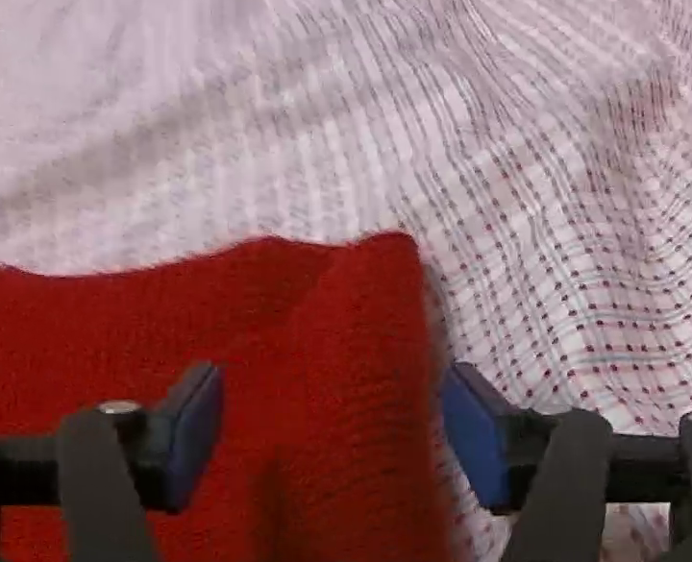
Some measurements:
> Looking at this photo, is the point at (564, 285) or the point at (121, 378) farther from where the picture was taken? Return JSON.
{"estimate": "point at (121, 378)"}
> Looking at this photo, is the pink checked cover at (656, 114) or the point at (691, 184) farther from where the picture was taken? Return JSON.
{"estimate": "pink checked cover at (656, 114)"}
> Looking at this photo, is the point at (76, 437) or the point at (103, 281) farther from where the picture was taken? Return JSON.
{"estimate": "point at (103, 281)"}
> Looking at this photo, is the point at (353, 160) or the point at (135, 156) farther from where the picture was taken? Return JSON.
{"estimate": "point at (135, 156)"}
> dist the point at (76, 437) to the pink checked cover at (656, 114)? Use centimetres. Return JSON.
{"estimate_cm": 21.9}
